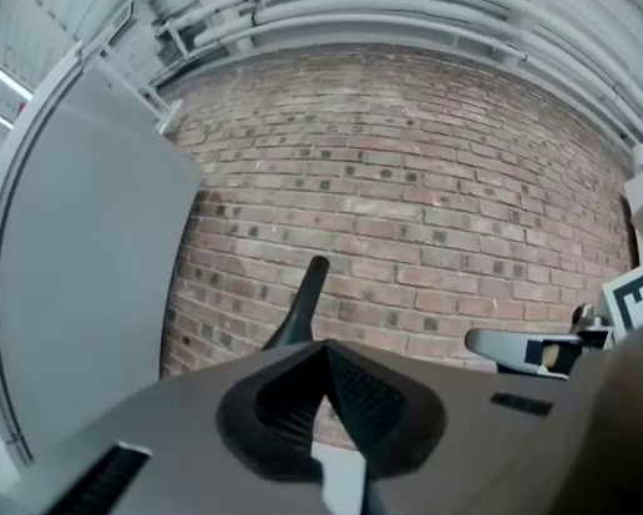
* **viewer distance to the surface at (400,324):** 17.5 inches.
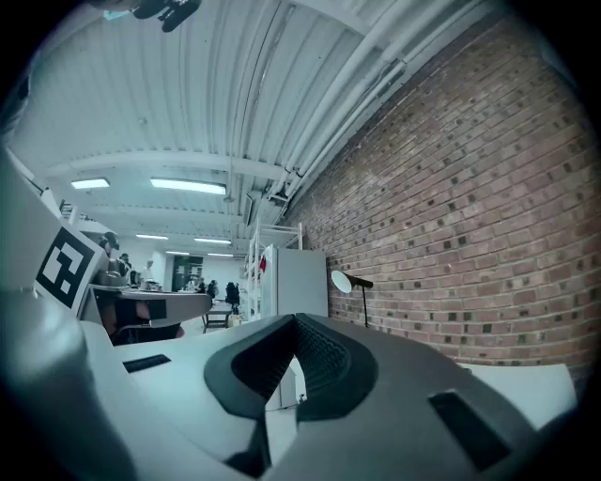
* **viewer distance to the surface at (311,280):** 47.9 inches.
